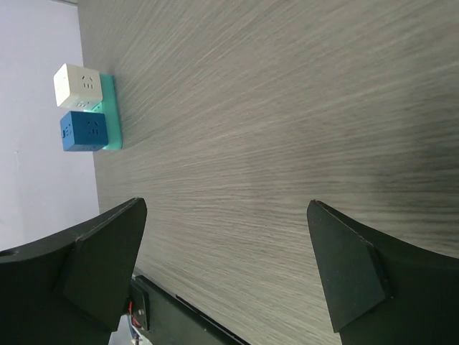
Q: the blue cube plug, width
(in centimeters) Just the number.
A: 7.6
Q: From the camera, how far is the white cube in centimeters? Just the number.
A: 48.5
